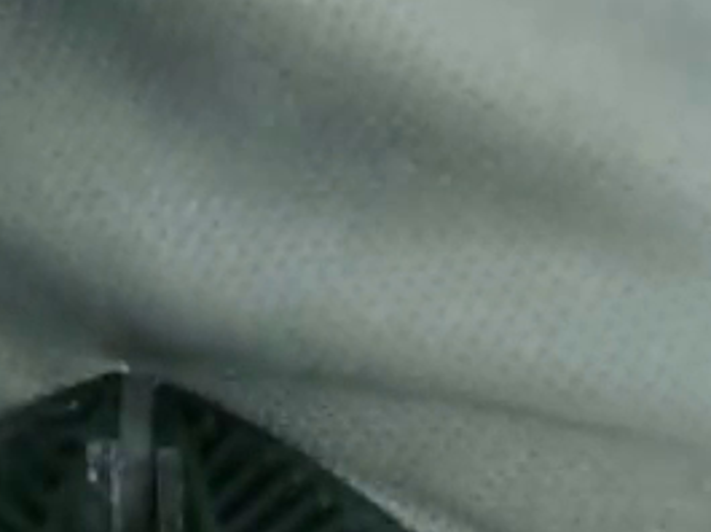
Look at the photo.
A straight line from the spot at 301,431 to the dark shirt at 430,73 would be 3.9 centimeters long.
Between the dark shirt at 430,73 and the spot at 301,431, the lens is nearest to the dark shirt at 430,73.
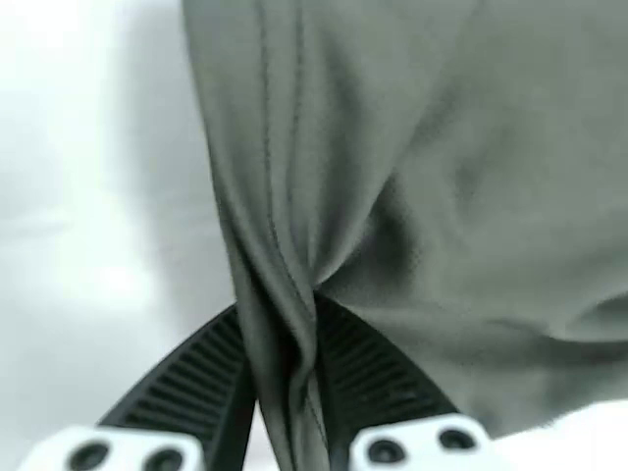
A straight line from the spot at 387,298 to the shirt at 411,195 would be 3.2 centimeters long.
